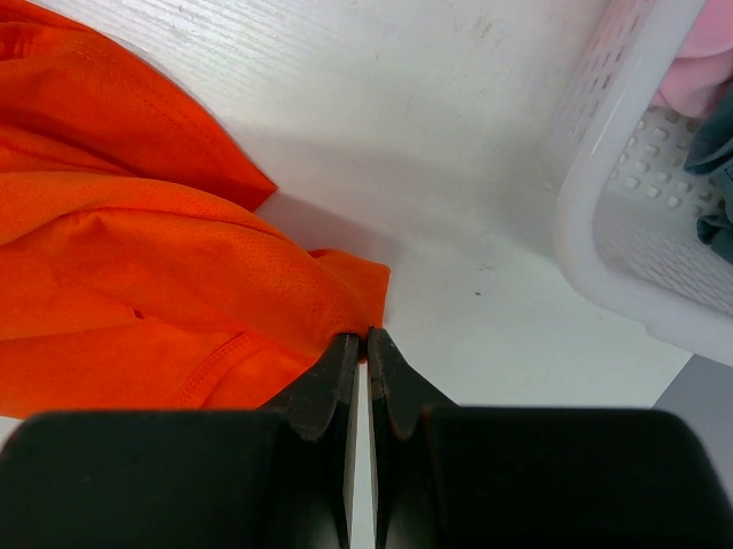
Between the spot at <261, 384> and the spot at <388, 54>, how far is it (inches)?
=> Best guess: 7.6 inches.
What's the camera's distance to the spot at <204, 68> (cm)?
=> Depth: 20.7 centimetres.
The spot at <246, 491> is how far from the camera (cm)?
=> Around 3.5 centimetres.
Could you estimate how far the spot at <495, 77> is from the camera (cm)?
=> It's roughly 22.5 centimetres from the lens.
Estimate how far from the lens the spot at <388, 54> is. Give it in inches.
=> Approximately 8.4 inches.
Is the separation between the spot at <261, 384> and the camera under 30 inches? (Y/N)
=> Y
